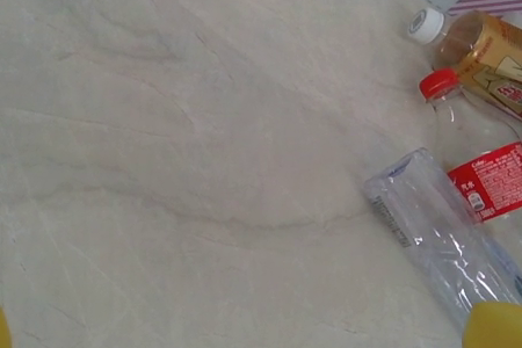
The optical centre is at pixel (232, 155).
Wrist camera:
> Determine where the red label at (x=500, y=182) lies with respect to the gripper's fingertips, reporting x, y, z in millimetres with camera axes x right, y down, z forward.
[198, -15, 243]
